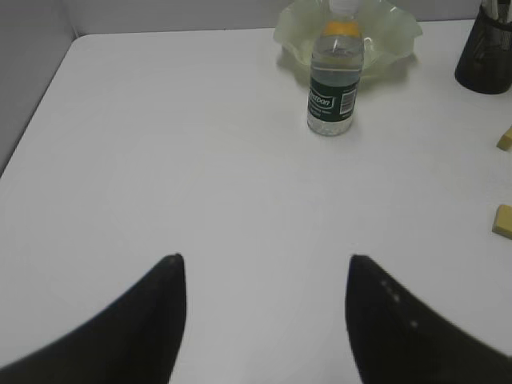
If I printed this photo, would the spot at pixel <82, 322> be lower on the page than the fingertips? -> Yes.
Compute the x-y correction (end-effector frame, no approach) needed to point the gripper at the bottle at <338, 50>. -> 3.3 inches to the right; 1.9 inches up.
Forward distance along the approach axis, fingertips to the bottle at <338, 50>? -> 13.5 inches.
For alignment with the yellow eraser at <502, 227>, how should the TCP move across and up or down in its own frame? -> 9.5 inches to the right; 4.5 inches down.
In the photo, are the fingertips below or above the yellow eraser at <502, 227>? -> Below.
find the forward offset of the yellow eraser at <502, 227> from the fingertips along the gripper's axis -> 9.9 inches.
